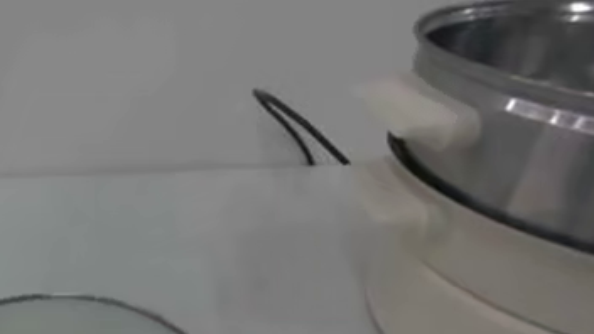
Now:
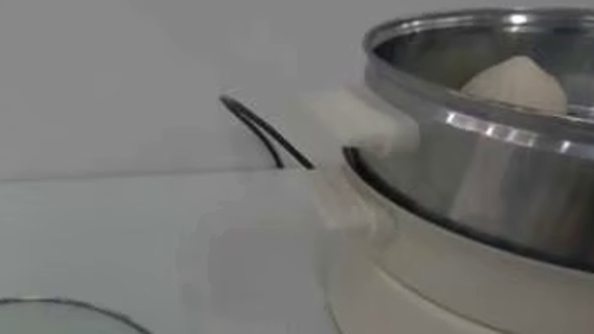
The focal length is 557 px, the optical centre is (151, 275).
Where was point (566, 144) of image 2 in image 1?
out of view
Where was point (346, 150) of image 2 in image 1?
[394, 143]
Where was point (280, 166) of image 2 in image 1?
[312, 162]
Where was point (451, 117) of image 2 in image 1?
[511, 105]
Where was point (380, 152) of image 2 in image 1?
[436, 144]
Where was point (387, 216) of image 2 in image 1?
[438, 210]
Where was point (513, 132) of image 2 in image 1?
[581, 120]
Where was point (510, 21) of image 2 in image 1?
[571, 9]
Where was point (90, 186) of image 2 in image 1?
[117, 182]
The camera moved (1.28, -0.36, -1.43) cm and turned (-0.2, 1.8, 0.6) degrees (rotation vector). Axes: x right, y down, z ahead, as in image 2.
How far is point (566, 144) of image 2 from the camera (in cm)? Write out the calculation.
Same point in image 1: out of view, so can't triangulate
Depth by eye ≈ 27.2 cm
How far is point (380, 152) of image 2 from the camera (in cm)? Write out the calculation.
Same point in image 1: (436, 144)
Lens distortion: small
With the camera's turn undone = (436, 144) rotated by (0.2, -1.8, -0.6) degrees = (413, 141)
Parallax in x = 413 − 380 = 33 px
Pixels from centre = 413 − 151 = 262 px
Depth = (focal length × move right − pixels from centre × move ahead) ÷ parallax = (557 × 1.28 − 262 × (-1.43)) ÷ 33 = (712.96 − (-374.66)) ÷ 33 = 1087.62 ÷ 33 = 33.0 cm
